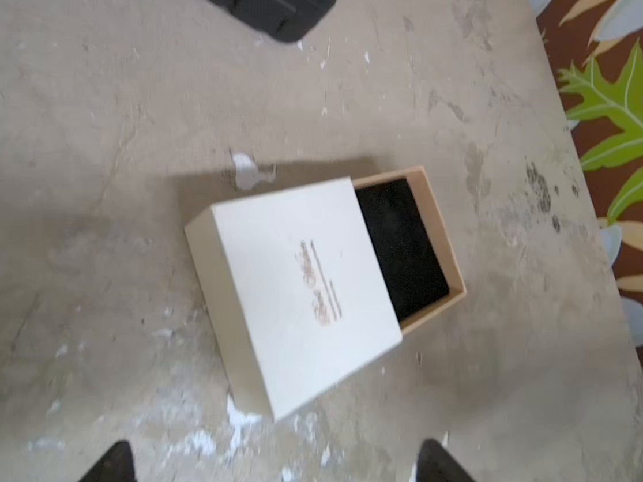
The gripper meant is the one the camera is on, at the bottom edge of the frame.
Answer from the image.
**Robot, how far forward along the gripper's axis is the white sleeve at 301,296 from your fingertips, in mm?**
93

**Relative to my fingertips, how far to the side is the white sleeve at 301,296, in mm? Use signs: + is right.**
10

